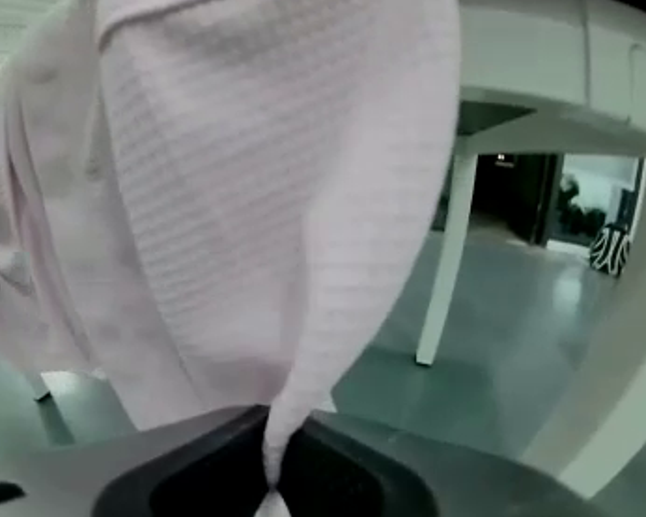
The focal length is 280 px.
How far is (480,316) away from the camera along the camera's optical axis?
1332 mm

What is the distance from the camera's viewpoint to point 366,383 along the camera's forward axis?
3.000 feet

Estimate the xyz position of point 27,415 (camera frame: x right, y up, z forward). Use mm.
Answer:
(-974, -534, 548)

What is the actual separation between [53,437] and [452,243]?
135.3 cm

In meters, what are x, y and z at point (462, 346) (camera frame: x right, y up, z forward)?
(0.586, -0.356, 1.115)

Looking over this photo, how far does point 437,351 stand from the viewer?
107.4 centimetres

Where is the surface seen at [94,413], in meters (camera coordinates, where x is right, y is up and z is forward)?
(-0.708, -0.497, 0.636)

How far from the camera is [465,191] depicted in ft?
2.508

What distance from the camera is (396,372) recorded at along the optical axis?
970mm

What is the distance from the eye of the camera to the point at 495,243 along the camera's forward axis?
2.400 meters

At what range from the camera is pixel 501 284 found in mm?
1663

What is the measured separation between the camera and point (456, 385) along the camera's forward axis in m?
0.909

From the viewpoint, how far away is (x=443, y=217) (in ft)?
8.770
